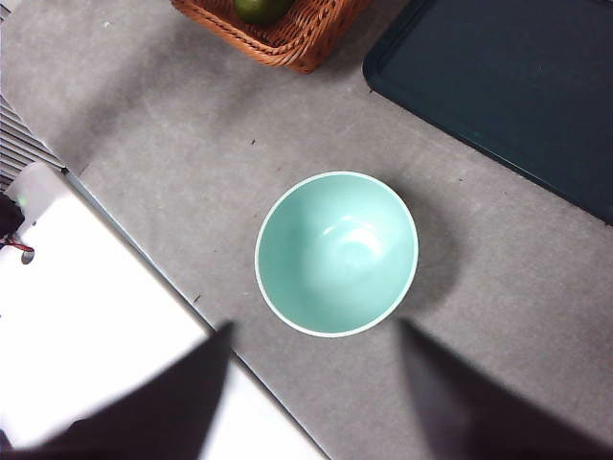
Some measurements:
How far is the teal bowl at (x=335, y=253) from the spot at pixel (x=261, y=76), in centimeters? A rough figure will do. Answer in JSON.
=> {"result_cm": 21}
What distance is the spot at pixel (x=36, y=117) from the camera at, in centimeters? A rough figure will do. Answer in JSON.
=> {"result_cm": 54}
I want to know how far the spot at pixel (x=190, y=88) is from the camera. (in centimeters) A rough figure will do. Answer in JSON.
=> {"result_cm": 47}
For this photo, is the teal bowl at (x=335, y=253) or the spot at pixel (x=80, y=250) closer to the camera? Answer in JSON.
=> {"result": "teal bowl at (x=335, y=253)"}
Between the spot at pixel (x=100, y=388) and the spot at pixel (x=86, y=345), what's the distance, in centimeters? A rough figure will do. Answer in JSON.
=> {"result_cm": 4}
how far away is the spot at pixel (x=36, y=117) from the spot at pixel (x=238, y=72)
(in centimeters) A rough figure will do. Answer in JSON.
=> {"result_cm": 28}
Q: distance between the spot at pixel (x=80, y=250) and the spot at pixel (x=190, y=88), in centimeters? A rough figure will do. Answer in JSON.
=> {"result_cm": 21}
